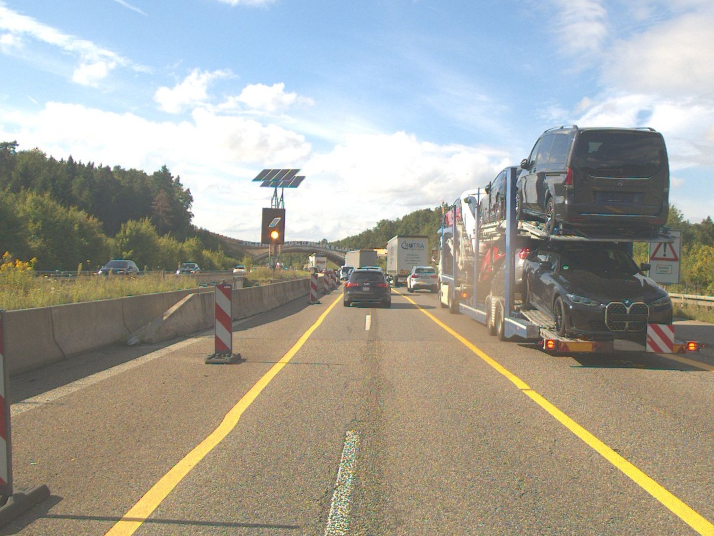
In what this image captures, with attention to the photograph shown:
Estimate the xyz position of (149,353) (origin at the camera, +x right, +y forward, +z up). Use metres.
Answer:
(-3.56, 13.77, -1.40)

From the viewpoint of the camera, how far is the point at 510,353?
47.5 ft

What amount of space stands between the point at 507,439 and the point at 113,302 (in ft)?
34.6

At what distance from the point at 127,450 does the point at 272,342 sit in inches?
367

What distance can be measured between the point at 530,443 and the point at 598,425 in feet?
3.68

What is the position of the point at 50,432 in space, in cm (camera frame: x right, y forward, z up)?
(-187, 491, -95)

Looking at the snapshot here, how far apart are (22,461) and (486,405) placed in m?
5.29

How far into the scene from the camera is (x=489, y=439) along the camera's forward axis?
7098mm

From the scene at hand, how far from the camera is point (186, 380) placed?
10.7 metres

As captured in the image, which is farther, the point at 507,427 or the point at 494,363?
the point at 494,363

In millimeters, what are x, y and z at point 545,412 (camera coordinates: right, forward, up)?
(2038, 8478, -1488)

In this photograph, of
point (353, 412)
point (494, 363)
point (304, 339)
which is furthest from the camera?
point (304, 339)

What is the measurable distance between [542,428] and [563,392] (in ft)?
7.94

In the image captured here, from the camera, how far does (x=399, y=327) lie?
20130mm

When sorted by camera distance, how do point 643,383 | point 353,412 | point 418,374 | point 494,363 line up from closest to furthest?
point 353,412 < point 643,383 < point 418,374 < point 494,363

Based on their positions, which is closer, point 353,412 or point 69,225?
point 353,412

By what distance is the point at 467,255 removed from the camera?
2478 cm

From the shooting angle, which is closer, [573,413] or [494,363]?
[573,413]

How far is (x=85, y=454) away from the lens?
4.97m

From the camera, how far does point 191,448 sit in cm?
683

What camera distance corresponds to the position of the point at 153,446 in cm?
679

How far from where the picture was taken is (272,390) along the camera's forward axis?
32.4 feet

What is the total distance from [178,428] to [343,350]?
7326mm
